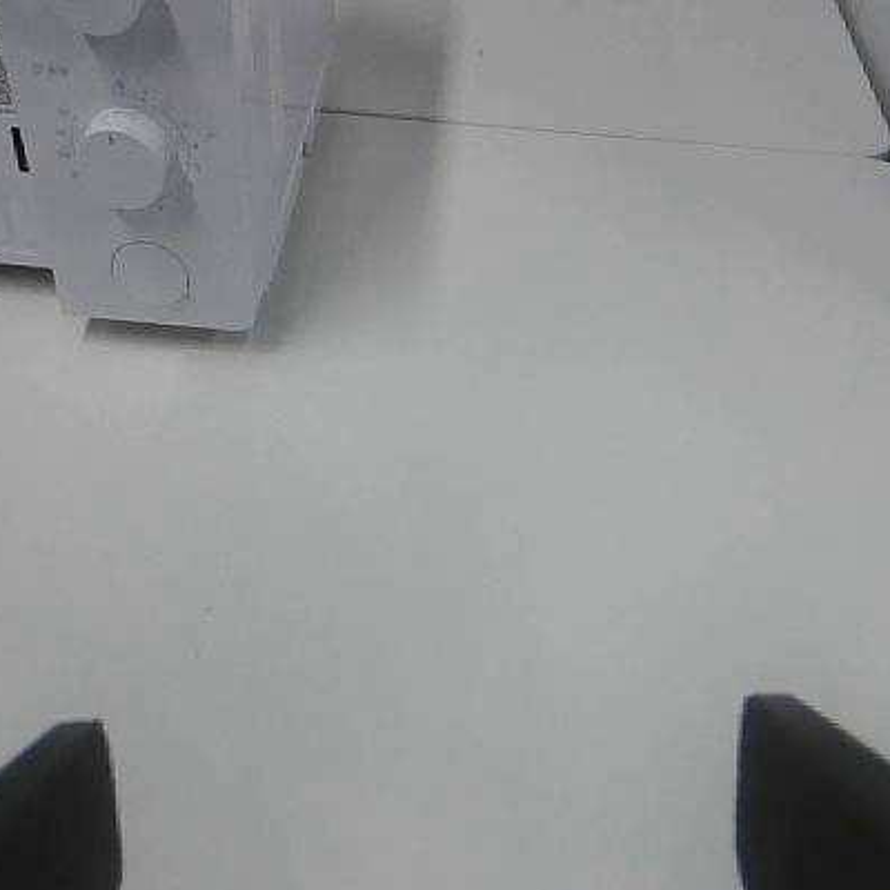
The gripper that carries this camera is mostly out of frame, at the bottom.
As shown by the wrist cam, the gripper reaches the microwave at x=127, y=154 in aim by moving up.
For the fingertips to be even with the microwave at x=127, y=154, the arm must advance thirty-seven centimetres.
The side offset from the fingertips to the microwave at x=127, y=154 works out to eleven centimetres left.
